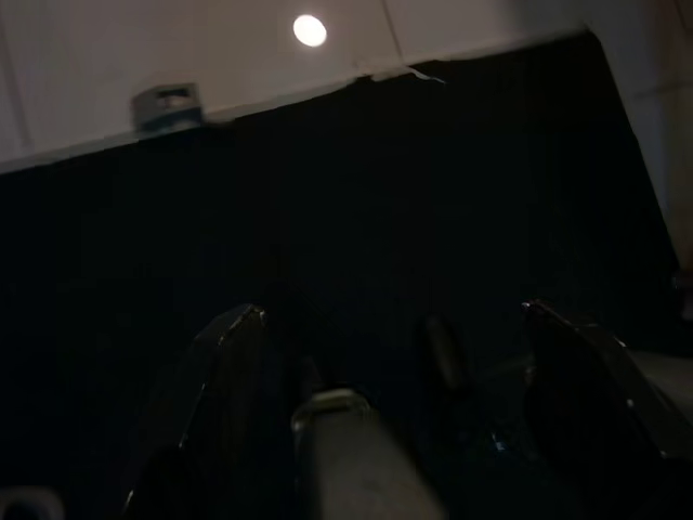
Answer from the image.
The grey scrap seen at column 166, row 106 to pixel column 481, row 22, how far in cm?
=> ~58.0 cm
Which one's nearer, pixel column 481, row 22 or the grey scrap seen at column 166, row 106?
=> The grey scrap seen at column 166, row 106
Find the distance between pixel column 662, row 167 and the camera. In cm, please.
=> ~85.7 cm
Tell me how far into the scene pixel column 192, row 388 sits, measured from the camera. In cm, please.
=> ~7.5 cm
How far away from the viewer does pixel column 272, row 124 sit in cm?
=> ~69.4 cm
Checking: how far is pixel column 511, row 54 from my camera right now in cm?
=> ~82.7 cm
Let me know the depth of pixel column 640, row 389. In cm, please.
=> ~7.4 cm
